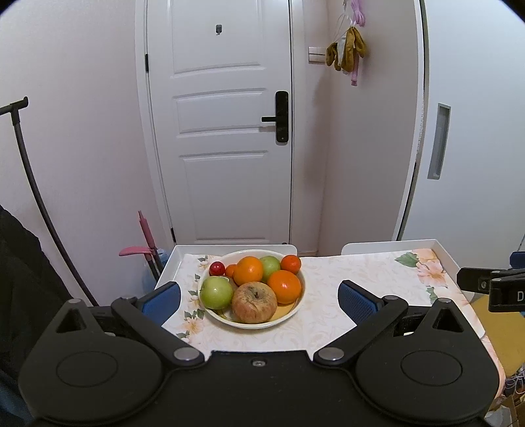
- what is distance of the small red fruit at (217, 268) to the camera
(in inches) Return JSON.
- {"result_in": 17.7}
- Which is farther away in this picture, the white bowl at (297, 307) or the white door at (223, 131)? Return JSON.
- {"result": "white door"}
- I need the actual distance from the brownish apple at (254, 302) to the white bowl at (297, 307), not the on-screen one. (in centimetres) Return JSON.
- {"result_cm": 7.5}
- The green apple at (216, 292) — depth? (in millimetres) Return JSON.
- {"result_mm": 367}
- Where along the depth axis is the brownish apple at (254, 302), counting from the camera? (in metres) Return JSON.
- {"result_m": 0.352}
